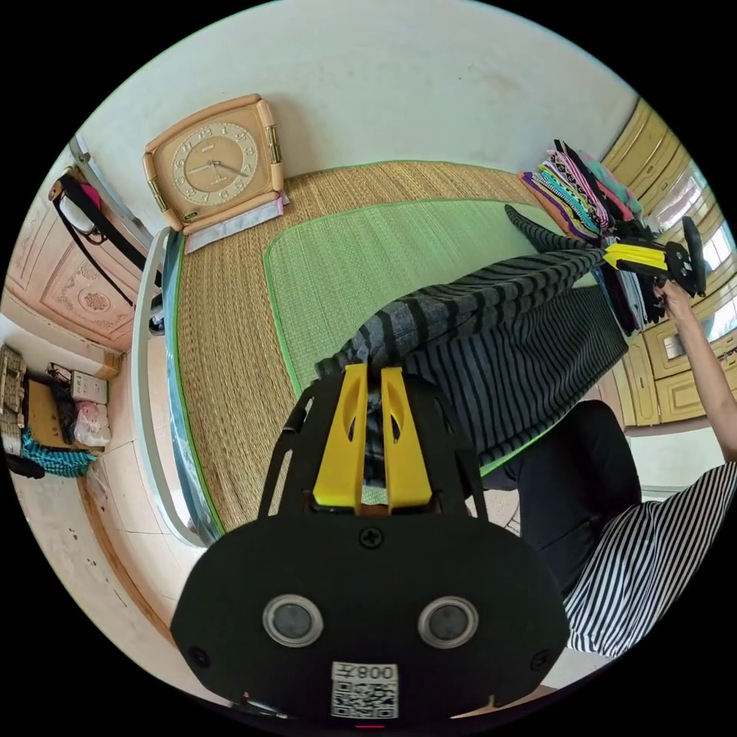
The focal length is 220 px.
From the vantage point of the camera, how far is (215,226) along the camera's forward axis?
0.392 metres

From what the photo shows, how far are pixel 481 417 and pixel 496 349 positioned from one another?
12.9 centimetres

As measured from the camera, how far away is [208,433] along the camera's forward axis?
32.3 centimetres

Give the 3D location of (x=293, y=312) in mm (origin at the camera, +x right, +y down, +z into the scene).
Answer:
(-149, -118, 380)

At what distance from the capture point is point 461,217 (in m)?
0.472

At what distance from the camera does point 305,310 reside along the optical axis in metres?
0.383

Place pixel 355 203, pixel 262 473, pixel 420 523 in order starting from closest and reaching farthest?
pixel 420 523 → pixel 262 473 → pixel 355 203

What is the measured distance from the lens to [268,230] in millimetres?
417

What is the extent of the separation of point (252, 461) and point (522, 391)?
1.682 feet

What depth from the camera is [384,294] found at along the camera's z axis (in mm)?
404

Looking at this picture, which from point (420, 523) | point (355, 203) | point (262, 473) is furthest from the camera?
point (355, 203)

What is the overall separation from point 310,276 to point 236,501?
45.1cm

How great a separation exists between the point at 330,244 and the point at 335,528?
0.501 meters

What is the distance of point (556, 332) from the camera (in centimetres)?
39.5

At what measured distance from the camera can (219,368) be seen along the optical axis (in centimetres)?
34.8

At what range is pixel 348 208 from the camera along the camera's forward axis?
444 mm

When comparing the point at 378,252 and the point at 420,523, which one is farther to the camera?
the point at 378,252

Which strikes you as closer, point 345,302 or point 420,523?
point 420,523

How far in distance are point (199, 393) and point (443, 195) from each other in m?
0.801

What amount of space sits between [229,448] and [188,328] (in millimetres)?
273

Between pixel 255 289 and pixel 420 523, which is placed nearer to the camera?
pixel 420 523

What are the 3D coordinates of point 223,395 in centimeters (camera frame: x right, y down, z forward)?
(-27.6, 3.7, 34.0)

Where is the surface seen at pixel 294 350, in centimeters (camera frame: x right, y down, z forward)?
(-13.9, -4.5, 36.6)
